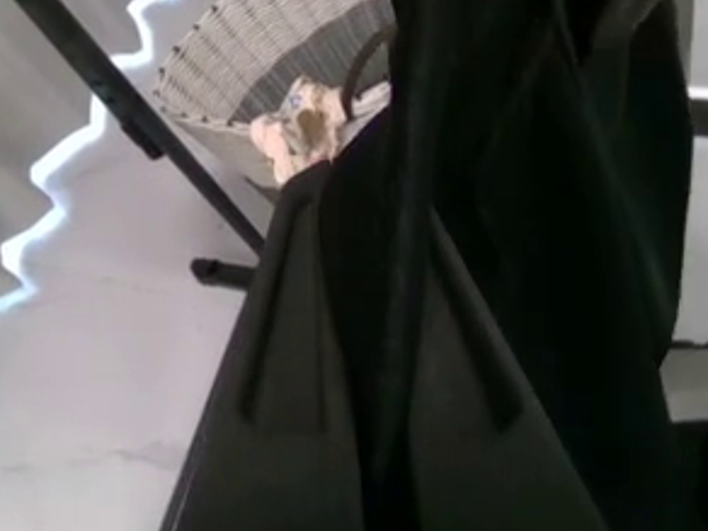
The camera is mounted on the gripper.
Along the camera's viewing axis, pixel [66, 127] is 1.52m out.
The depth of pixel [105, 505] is 1.20m.
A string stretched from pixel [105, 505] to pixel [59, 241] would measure 0.52m.
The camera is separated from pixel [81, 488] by 1.23m.
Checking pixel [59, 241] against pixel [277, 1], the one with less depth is pixel [277, 1].
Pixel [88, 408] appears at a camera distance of 1.29m.
